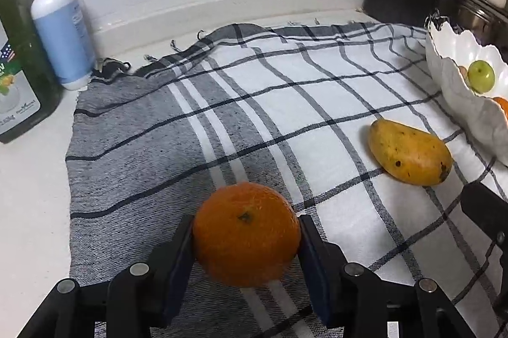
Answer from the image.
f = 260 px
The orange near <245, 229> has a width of 43 millimeters.
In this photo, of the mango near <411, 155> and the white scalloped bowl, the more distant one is the white scalloped bowl.
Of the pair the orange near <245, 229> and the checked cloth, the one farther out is the checked cloth.
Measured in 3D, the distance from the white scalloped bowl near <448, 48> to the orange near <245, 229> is 401 millimeters.
